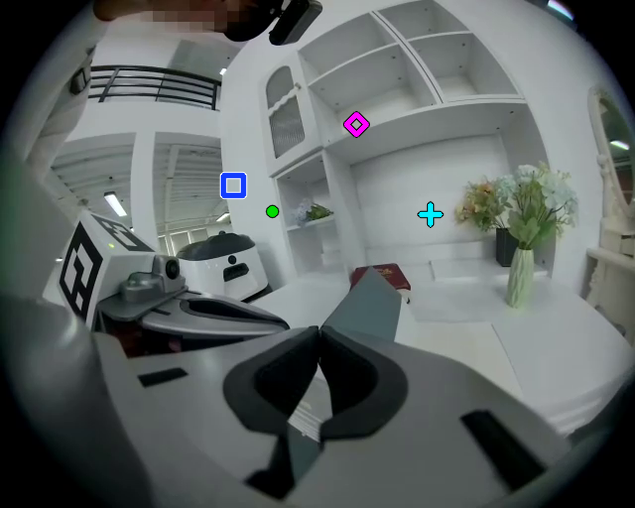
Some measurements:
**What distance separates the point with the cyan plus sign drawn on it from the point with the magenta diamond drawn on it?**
0.56 m.

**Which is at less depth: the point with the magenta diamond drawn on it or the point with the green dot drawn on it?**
The point with the magenta diamond drawn on it.

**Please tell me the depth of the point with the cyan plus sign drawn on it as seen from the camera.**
0.54 m.

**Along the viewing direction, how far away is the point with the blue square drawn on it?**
1.35 m.

